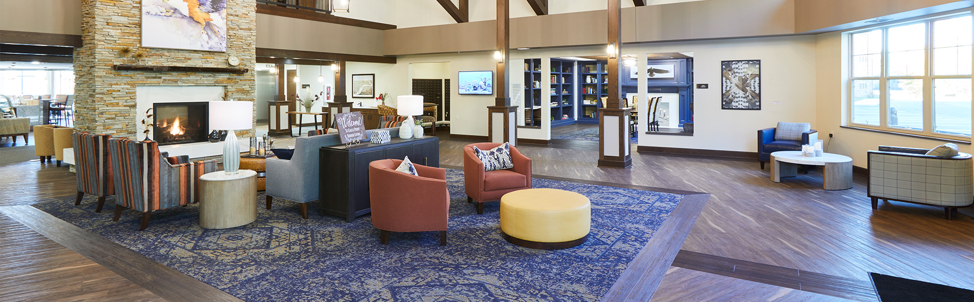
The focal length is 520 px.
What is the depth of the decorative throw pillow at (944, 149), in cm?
511.7
